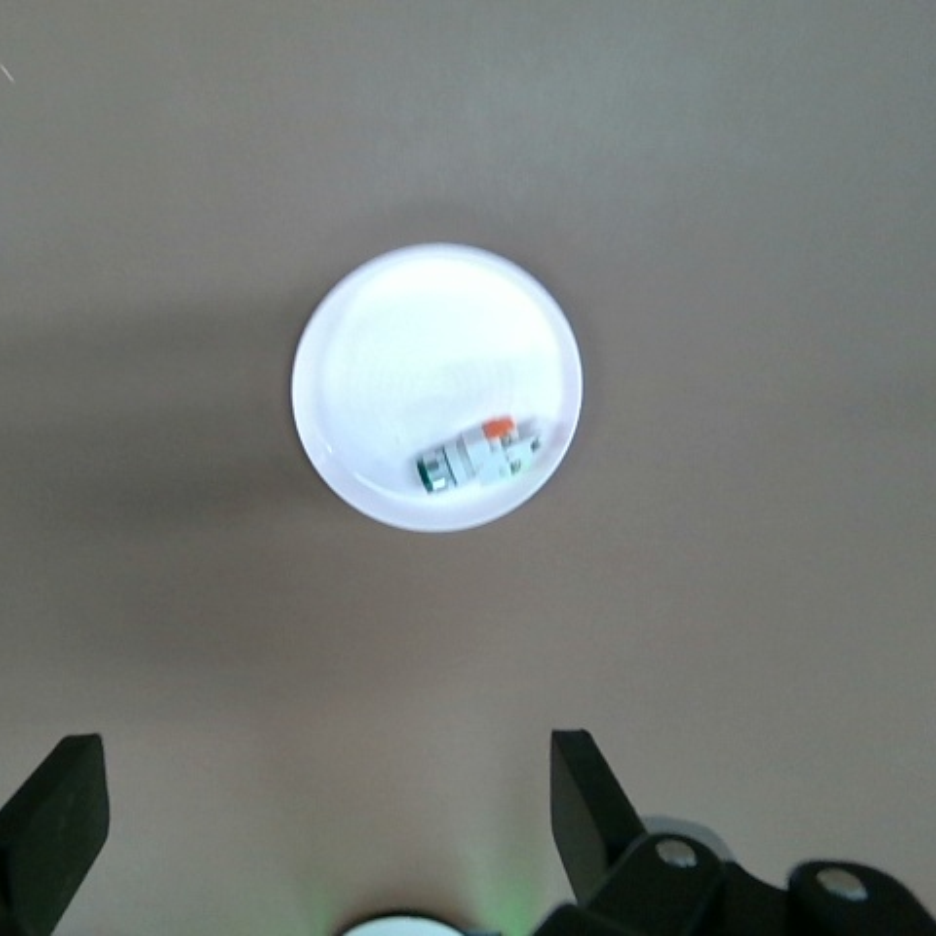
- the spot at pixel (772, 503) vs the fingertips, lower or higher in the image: higher
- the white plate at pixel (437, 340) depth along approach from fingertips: 33.0 centimetres
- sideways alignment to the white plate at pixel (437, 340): right by 5.1 centimetres
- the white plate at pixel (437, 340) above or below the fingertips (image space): above
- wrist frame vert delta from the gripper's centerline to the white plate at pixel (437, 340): up by 10.5 centimetres
